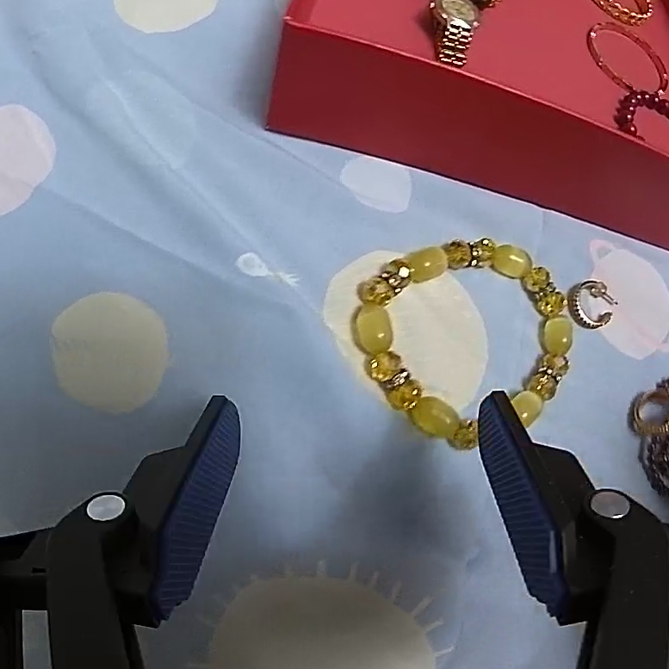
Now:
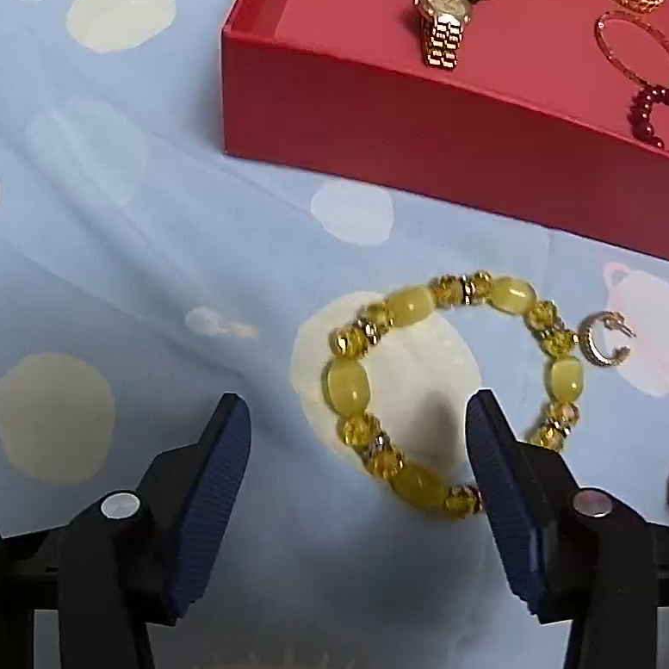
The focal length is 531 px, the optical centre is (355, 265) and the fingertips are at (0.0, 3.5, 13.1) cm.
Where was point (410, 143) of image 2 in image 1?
[430, 125]
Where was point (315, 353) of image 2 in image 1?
[346, 299]
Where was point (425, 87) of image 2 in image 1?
[448, 77]
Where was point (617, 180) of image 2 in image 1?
[605, 169]
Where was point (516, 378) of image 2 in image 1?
[514, 332]
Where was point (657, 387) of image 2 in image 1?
[636, 350]
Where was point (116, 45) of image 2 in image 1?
[162, 27]
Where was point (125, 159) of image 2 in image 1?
[177, 127]
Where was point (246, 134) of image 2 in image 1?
[287, 111]
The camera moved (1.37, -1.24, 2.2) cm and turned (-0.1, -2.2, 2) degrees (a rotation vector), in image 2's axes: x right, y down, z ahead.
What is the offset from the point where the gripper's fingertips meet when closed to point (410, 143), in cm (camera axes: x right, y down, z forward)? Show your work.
Match in image 1: (430, 125)
Lens distortion: small
Corrected for the turn = (430, 125) rotated by (0.1, 2.2, -2) degrees = (446, 120)
Parallax in x = 446 - 410 = 36 px
Pixels from centre = 446 - 355 = 91 px
Depth = (focal length · move right - pixels from centre · move ahead) / parallax = (531 · 1.37 - 91 · 2.2) / 36 = (727.47 - 200.2) / 36 = 527.27 / 36 = 14.6 cm
Right of the camera = (x - centre x) · depth / focal length = (410 - 355) · 14.6 / 531 = 1.5 cm
Down from the camera = (y - centre y) · depth / focal length = (143 - 265) · 14.6 / 531 = -3.4 cm
From the fingertips = (right, down, depth) - fingertips = (1.5, -3.4, 14.6) - (0.0, 3.5, 13.1) = (1.5, -6.9, 1.5) cm
Between the fingers? no
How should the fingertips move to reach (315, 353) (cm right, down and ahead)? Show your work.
Match in image 1: (346, 299)
Lens distortion: small
Corrected for the turn = (346, 299) rotated by (0.1, 2.2, -2) degrees = (368, 298)
Parallax in y = 298 - 353 = -55 px
Pixels from centre = 298 - 265 = 33 px
Depth = (focal length · move down - pixels from centre · move ahead) / parallax = (531 · (-1.24) - 33 · 2.2) / (-55) = (-658.44 - 72.6) / (-55) = -731.04 / (-55) = 13.3 cm
Right of the camera = (x - centre x) · depth / focal length = (315 - 355) · 13.3 / 531 = -1.0 cm
Down from the camera = (y - centre y) · depth / focal length = (353 - 265) · 13.3 / 531 = 2.2 cm
From the fingertips = (right, down, depth) - fingertips = (-1.0, 2.2, 13.3) - (0.0, 3.5, 13.1) = (-1.0, -1.3, 0.2) cm
Between the fingers? maybe
